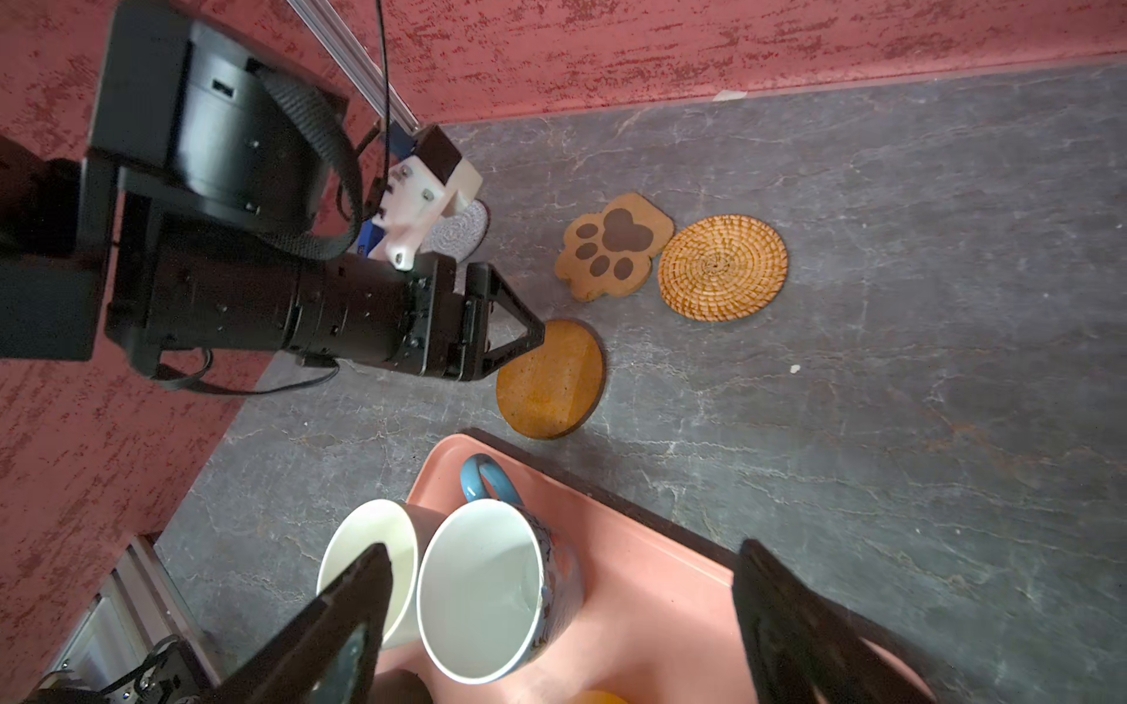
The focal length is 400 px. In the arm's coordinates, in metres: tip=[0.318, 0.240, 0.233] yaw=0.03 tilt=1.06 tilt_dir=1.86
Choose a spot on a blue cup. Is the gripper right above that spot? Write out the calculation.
Blue cup: pixel (488, 585)
Going straight down, the gripper lands at: (688, 584)
Gap right in the picture ≈ -0.136 m
Gap up in the picture ≈ 0.001 m
Picture right, in the arm's axes = (cos(yaw), sin(yaw)) = (cos(0.03), sin(0.03)) = (1.000, 0.030)
Picture up, in the arm's axes = (-sin(yaw), cos(yaw)) = (-0.030, 1.000)
Move = gap right · picture right + gap up · picture up = -0.136 · (1.000, 0.030) + 0.001 · (-0.030, 1.000) = (-0.136, -0.003) m
Goal = tip + move = (0.318, 0.240) + (-0.136, -0.003) = (0.182, 0.237) m
Distance to move = √((-0.136)² + (-0.003)²) = 0.136 m
Lined up (within 0.02 m)? 0.136 ≥ 0.02, so no
